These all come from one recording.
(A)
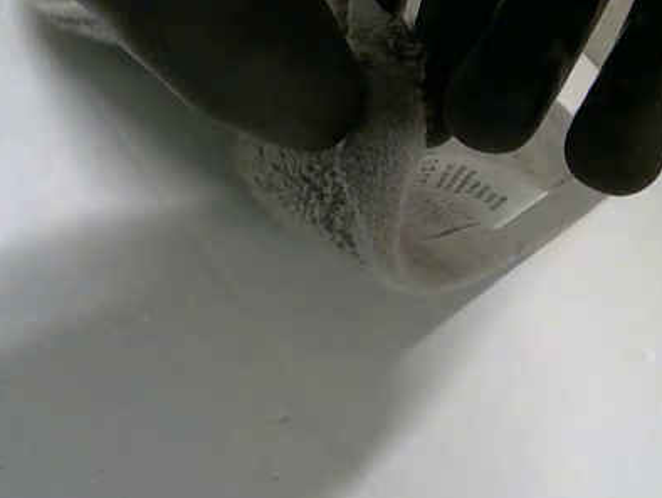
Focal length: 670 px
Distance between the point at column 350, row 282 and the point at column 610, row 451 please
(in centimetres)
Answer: 11.7 centimeters
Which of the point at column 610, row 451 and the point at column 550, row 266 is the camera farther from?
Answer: The point at column 550, row 266
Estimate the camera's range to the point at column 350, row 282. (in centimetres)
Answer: 21.3 centimeters
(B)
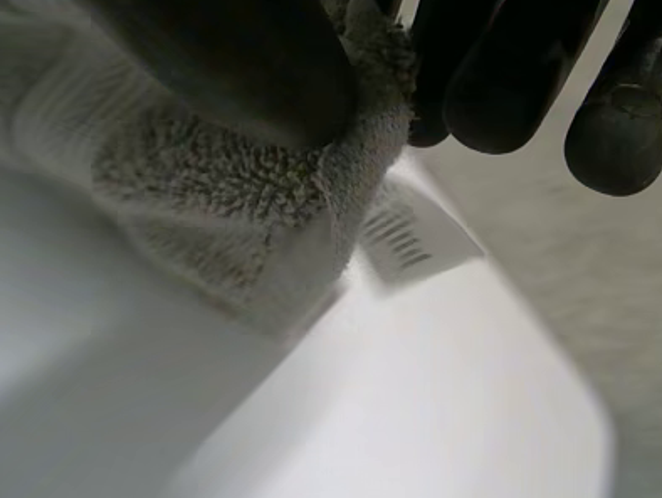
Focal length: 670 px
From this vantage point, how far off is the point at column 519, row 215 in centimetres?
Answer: 68.8 centimeters
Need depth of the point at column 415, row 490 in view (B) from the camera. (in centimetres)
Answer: 40.9 centimeters
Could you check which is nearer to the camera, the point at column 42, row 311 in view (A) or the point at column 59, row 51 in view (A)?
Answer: The point at column 42, row 311 in view (A)
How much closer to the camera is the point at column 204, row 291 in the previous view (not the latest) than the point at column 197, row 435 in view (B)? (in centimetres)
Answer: 14.6 centimeters
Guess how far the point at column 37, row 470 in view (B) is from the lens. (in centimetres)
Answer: 26.9 centimeters
